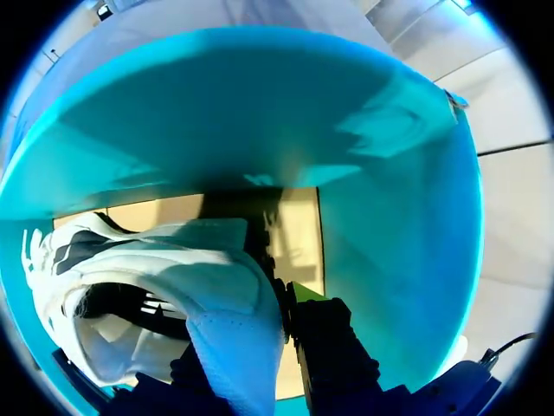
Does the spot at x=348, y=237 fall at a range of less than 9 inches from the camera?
Yep.
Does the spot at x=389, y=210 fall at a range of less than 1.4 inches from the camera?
Nope.
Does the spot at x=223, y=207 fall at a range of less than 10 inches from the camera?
Yep.
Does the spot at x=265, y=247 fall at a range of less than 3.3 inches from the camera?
Nope.
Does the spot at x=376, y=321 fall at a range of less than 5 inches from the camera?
Yep.
